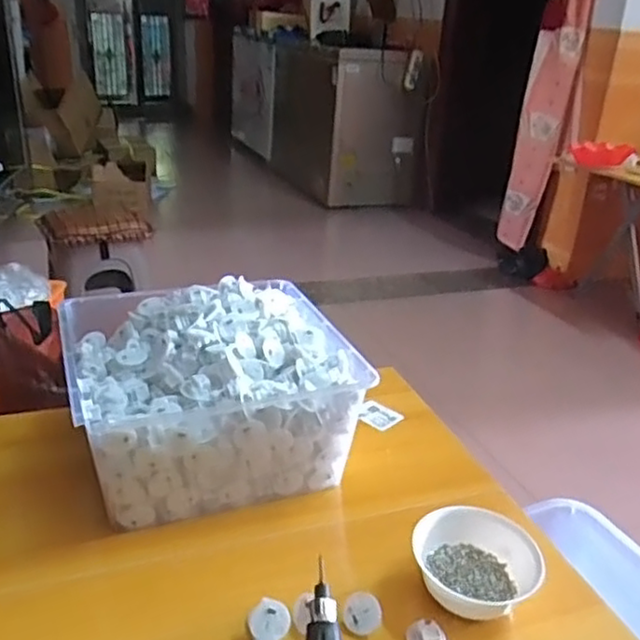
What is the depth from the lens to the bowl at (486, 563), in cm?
63.0
